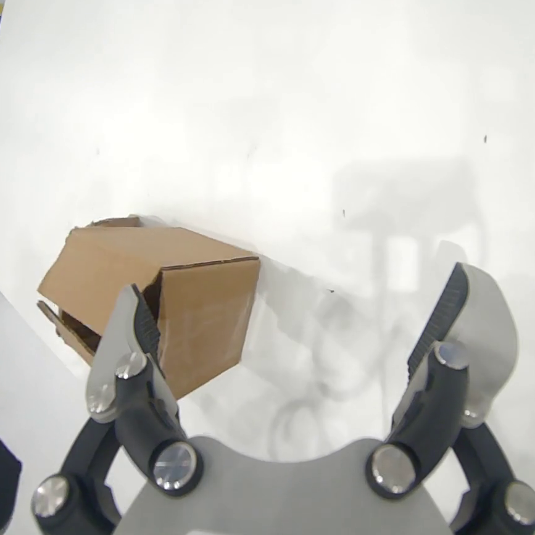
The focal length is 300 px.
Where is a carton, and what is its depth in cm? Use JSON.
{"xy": [185, 308], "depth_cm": 15.1}
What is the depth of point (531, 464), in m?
0.142
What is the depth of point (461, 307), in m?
0.085
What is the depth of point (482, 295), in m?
0.085
